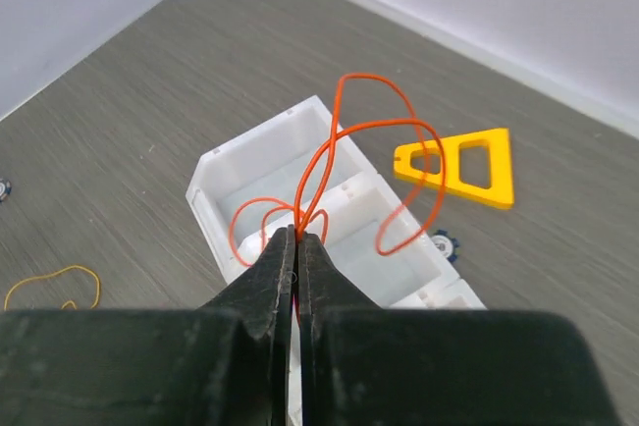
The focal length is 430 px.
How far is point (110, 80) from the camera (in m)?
0.641
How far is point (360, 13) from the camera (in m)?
0.628
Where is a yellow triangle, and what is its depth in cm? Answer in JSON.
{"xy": [494, 195], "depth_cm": 44.3}
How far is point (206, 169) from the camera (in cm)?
45.2
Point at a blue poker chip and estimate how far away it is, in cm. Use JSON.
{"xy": [451, 243], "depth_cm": 44.0}
